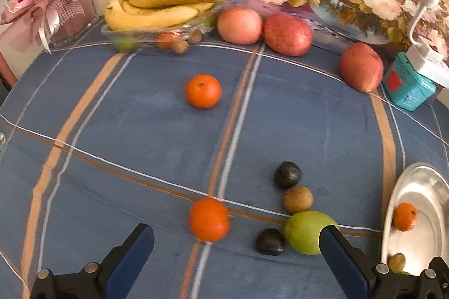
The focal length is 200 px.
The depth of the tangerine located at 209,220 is 5.7 inches.
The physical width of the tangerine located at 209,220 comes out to 1.3 inches.
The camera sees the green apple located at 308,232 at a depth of 5.7 inches.
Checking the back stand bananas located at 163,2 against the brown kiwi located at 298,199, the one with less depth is the brown kiwi.
